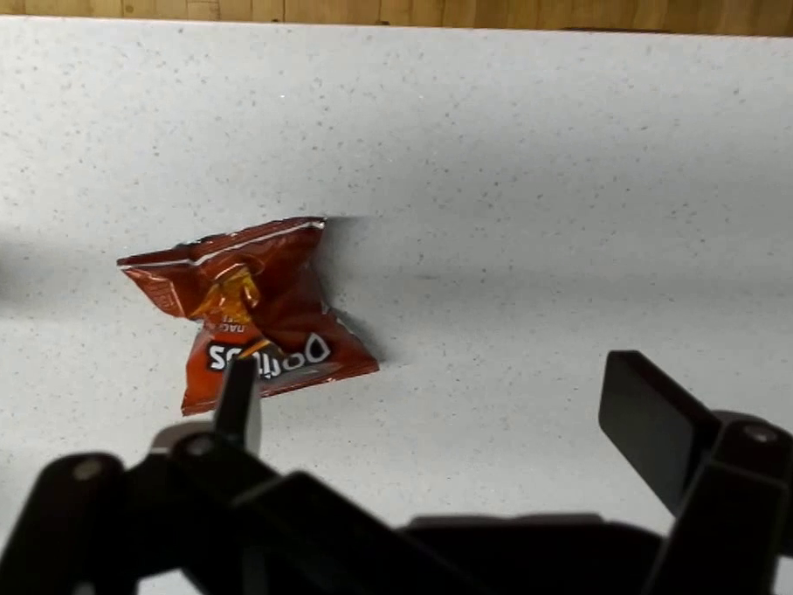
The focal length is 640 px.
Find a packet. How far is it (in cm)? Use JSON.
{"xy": [233, 280], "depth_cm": 37.6}
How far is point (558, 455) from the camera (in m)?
0.514
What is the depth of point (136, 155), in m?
0.407
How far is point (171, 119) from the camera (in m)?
0.398
